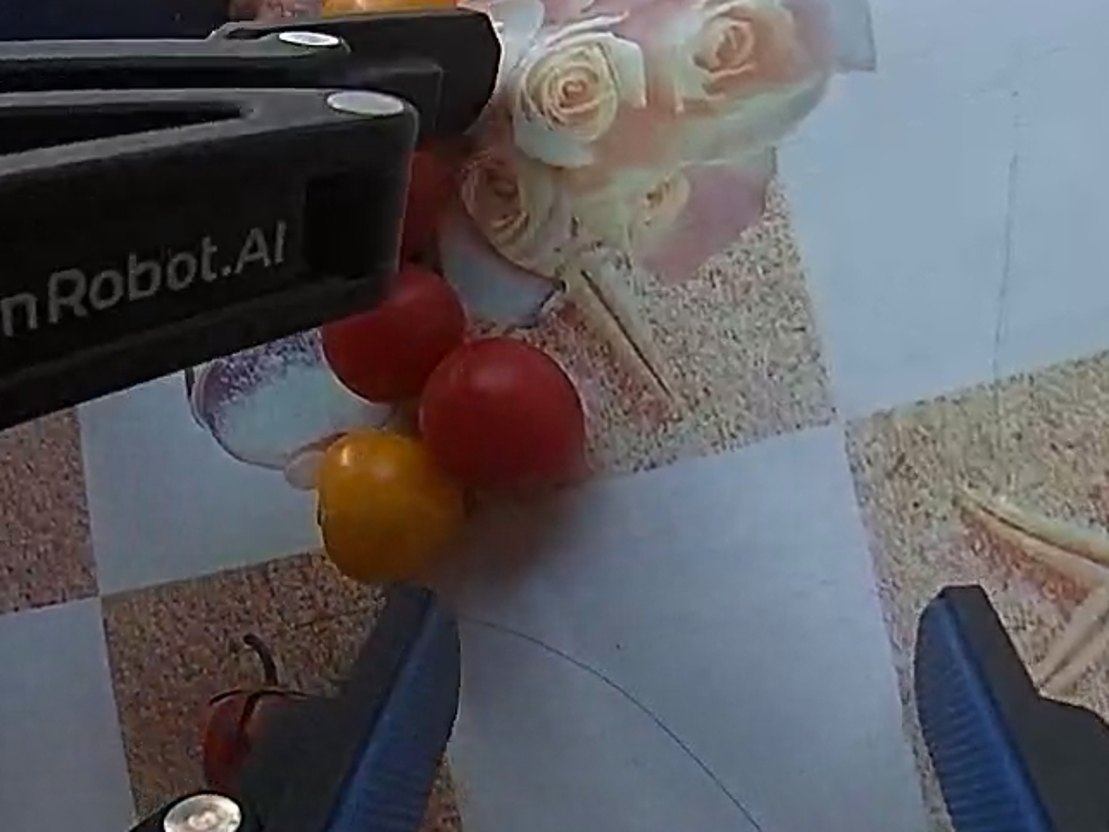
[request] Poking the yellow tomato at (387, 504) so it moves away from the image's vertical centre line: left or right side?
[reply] right
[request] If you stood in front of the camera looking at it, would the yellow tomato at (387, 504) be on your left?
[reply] no
